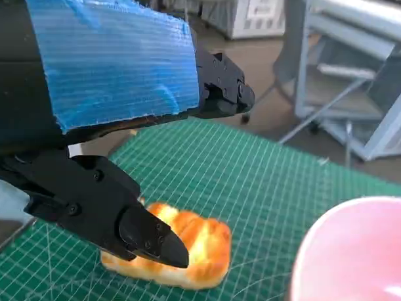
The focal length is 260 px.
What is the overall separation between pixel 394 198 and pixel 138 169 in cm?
24.4

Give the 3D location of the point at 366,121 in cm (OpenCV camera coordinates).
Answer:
(69.4, -12.2, 106.4)

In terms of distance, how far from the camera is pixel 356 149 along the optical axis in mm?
1293

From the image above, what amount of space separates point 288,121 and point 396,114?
526 mm

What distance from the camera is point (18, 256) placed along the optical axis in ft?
0.70

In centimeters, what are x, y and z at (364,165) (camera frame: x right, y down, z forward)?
(79.4, 7.5, 123.1)

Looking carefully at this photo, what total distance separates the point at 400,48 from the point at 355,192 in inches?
37.23

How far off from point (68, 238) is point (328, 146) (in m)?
1.34

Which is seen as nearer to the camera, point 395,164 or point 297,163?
point 297,163

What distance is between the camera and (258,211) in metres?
0.28

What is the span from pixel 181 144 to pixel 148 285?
18.3 centimetres

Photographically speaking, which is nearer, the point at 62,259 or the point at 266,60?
the point at 62,259

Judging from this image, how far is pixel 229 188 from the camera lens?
0.30m

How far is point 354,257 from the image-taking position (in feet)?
0.64

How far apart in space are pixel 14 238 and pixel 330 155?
1320 millimetres

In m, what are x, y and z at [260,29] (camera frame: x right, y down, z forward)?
(0.582, -1.181, 2.497)

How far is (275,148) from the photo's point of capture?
362mm

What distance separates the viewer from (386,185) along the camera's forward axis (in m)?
0.33

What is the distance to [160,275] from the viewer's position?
195 mm

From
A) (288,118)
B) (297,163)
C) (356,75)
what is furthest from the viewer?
(288,118)

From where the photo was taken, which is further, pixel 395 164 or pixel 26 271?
pixel 395 164

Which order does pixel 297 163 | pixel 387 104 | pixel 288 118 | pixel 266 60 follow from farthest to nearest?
pixel 266 60
pixel 288 118
pixel 387 104
pixel 297 163

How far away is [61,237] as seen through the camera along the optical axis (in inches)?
9.04
